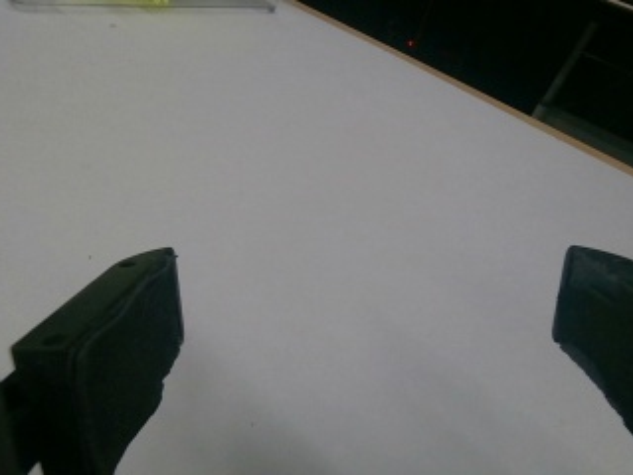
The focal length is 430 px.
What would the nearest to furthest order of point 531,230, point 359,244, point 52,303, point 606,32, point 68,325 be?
point 68,325, point 52,303, point 359,244, point 531,230, point 606,32

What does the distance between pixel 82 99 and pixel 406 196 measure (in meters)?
0.187

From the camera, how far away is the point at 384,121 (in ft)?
1.041

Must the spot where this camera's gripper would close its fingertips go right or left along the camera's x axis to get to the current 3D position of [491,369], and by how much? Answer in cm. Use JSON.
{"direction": "right", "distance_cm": 5.5}

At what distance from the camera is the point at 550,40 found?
1.406 metres

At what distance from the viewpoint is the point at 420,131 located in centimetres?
32.1

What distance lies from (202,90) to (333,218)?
14.1 centimetres

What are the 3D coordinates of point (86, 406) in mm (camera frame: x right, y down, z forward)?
(-32, 23, 60)

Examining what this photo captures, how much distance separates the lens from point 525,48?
1455 millimetres

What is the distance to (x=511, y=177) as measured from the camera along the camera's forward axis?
0.988 ft

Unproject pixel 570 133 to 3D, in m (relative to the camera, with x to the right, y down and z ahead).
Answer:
(0.919, -0.375, 1.513)

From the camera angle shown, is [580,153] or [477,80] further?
[477,80]

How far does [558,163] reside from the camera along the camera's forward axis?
0.345 metres

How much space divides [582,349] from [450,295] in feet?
0.347

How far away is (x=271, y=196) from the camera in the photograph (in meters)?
0.213

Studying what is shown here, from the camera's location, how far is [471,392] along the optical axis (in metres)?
0.153

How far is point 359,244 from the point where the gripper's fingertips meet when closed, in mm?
90

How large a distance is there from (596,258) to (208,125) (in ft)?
0.710

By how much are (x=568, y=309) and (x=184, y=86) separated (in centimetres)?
26.3

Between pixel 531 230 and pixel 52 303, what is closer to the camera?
pixel 52 303

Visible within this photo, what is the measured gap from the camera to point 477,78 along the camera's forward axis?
157.5cm

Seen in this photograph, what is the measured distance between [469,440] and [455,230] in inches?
4.66

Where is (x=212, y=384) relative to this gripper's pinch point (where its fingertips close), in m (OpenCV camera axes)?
(-0.045, 0.039, 0.021)

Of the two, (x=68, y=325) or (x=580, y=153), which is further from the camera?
(x=580, y=153)

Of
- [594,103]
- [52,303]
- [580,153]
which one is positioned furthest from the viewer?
[594,103]

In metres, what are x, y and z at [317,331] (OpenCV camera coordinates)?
(0.001, 0.034, 0.158)

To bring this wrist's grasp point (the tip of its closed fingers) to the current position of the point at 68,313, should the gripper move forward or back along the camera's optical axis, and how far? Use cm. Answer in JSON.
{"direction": "back", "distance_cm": 4.4}
